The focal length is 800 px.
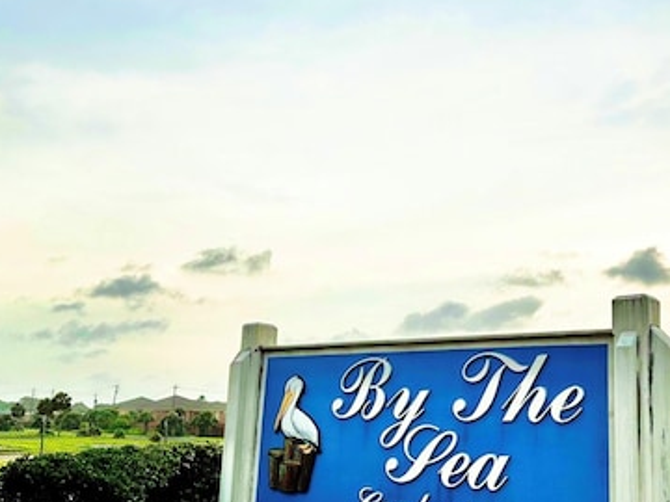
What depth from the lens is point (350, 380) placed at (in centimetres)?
708

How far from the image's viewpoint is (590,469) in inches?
213

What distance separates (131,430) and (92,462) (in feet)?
125

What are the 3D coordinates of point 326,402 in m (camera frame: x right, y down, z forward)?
(-0.07, 1.37, 7.19)

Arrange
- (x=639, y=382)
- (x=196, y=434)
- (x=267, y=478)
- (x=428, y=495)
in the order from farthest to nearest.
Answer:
(x=196, y=434) > (x=267, y=478) > (x=428, y=495) > (x=639, y=382)

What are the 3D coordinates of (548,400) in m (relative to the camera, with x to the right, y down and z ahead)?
(1.57, 1.11, 5.72)

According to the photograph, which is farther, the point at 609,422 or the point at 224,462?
the point at 224,462

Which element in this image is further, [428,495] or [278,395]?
[278,395]

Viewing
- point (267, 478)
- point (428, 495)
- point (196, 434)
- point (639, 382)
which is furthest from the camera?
point (196, 434)

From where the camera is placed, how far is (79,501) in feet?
22.0

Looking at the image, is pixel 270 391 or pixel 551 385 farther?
pixel 270 391

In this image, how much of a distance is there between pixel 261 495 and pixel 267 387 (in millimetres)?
986

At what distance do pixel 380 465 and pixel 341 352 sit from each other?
1.10 meters

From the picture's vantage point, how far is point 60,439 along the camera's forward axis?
37.7 meters

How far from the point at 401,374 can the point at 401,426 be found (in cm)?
43

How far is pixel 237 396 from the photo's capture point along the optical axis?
25.4 ft

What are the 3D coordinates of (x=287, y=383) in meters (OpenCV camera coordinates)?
(-0.43, 1.25, 7.52)

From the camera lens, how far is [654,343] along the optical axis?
206 inches

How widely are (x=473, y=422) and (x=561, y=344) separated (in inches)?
37.2

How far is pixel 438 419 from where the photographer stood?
6.34m

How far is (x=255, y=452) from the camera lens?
7501mm

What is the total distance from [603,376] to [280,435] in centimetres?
317

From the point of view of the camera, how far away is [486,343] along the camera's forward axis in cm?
618
